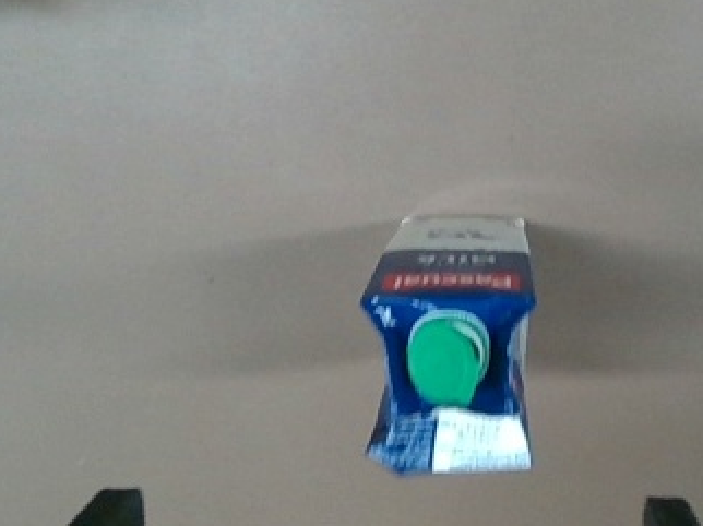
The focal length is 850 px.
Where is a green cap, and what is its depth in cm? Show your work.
Pixel: (448, 345)
Opposite edges: (447, 311), (447, 404)
Span in pixels = 404 - 311 = 93 px
Actual span ≈ 3.6 cm
Depth = focal length * actual span / span in pixels = 850 * 3.6 / 93 = 32.9 cm
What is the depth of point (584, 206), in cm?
52.0
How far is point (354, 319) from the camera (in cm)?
53.8
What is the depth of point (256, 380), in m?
0.547
